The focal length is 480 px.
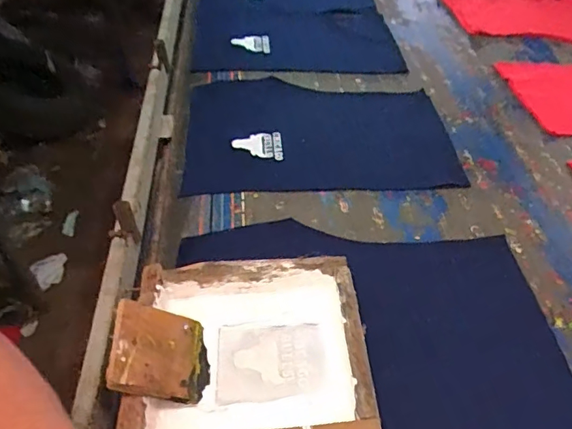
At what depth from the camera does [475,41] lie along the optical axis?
1.209 metres

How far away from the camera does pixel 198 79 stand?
3.483 feet

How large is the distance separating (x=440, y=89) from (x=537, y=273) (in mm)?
509

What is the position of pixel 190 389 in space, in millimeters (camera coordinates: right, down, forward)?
(-100, 186, 508)

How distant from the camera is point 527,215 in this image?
2.455 feet

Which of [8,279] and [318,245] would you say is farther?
[8,279]

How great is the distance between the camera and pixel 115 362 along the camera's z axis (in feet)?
1.583

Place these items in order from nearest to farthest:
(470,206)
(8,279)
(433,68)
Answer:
1. (470,206)
2. (433,68)
3. (8,279)

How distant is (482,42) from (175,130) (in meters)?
0.794

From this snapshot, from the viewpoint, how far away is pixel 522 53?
1159 millimetres

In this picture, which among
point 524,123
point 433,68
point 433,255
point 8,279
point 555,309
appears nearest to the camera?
point 555,309

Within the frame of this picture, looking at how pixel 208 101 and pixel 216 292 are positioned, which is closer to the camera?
pixel 216 292

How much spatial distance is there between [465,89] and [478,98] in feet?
0.120

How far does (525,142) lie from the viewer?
3.004 ft

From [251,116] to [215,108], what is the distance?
81 mm

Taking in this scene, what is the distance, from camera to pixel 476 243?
2.331 ft

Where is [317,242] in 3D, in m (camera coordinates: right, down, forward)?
(0.047, 0.043, 0.715)

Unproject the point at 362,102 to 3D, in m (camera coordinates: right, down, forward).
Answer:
(0.158, -0.224, 0.995)

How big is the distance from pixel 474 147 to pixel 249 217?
45.0 cm

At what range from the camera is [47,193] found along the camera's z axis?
6.967 ft

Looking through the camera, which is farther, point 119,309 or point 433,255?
point 433,255

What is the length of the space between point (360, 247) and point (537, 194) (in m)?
0.336

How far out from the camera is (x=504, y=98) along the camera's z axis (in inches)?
40.75
